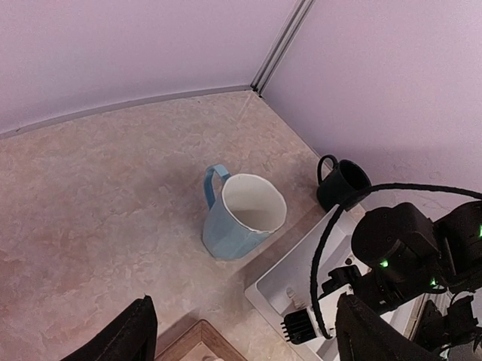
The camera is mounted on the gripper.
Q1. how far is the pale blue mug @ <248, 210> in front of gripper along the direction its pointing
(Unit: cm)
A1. 24

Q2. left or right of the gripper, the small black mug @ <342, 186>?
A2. right

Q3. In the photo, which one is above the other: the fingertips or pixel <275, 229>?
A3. Pixel <275, 229>.

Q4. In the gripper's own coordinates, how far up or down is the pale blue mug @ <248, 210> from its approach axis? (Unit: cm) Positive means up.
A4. -11

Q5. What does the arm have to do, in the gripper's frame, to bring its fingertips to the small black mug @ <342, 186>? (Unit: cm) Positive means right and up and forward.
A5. (19, -13, 36)

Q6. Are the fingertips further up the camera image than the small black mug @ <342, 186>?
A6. No.

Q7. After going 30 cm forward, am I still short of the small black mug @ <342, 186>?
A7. Yes.

